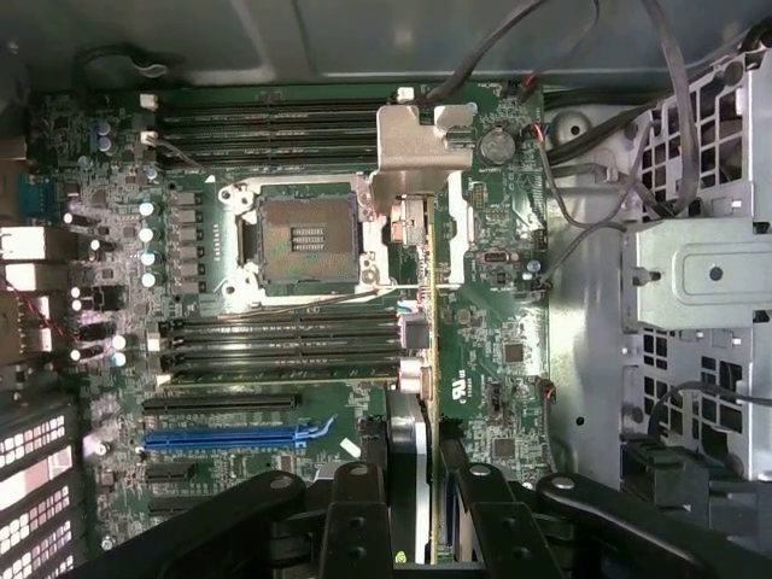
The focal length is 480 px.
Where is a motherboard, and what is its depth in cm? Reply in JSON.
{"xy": [250, 308], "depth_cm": 28.0}
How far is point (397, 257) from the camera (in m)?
0.281
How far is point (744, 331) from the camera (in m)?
0.215
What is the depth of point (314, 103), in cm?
27.6
